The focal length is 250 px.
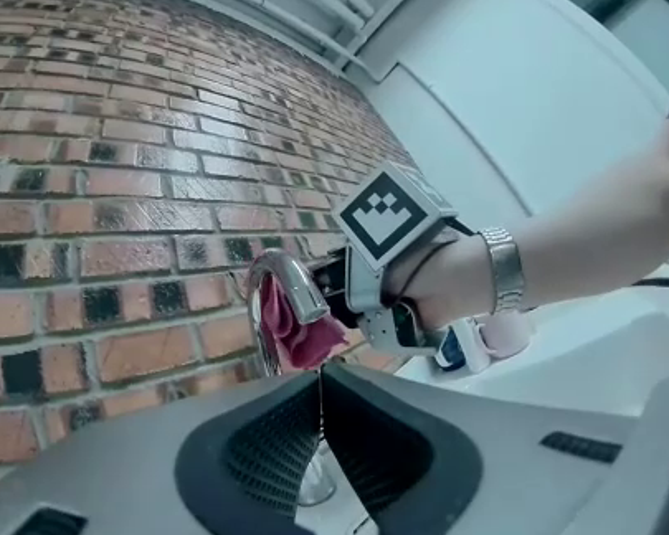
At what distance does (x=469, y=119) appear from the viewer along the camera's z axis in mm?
1236

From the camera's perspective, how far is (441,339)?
20.6 cm

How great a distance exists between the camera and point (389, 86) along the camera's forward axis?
1.550 metres

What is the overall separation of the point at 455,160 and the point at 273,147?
3.998ft

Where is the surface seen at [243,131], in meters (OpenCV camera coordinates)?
(-0.212, -0.320, 0.510)

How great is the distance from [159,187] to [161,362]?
256 mm

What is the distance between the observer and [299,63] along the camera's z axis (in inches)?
42.05

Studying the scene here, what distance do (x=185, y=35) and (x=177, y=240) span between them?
0.798 metres

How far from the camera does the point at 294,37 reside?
4.646 ft

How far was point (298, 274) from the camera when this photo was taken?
172mm

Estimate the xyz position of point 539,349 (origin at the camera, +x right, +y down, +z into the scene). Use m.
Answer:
(0.368, 0.152, 0.374)

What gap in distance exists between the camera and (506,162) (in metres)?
1.147

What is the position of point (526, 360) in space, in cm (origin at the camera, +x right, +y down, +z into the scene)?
(33.1, 16.5, 36.6)

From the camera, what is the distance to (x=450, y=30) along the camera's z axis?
3.853 ft

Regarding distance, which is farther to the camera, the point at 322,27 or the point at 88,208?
the point at 322,27

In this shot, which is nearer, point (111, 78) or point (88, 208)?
point (88, 208)

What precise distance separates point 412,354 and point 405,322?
28 millimetres

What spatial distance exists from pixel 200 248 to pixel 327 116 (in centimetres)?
83.7

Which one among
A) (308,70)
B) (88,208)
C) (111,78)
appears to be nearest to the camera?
(88,208)

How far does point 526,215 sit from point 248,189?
135.3cm

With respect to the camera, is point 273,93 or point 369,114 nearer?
point 273,93

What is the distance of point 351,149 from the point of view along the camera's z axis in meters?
0.877

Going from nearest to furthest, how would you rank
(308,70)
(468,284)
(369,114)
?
1. (468,284)
2. (308,70)
3. (369,114)
